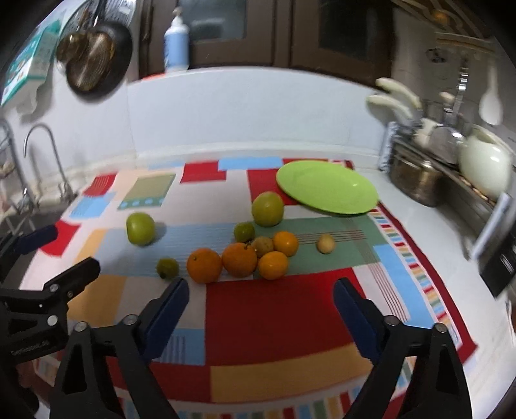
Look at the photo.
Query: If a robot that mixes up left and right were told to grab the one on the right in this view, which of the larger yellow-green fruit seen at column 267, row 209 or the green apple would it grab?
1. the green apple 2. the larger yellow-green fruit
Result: 1
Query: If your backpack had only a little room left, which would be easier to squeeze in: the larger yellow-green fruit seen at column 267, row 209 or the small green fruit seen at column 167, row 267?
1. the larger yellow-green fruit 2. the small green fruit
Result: 2
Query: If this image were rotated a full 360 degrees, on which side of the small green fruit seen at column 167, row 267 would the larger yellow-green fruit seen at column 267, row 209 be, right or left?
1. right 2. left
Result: 1
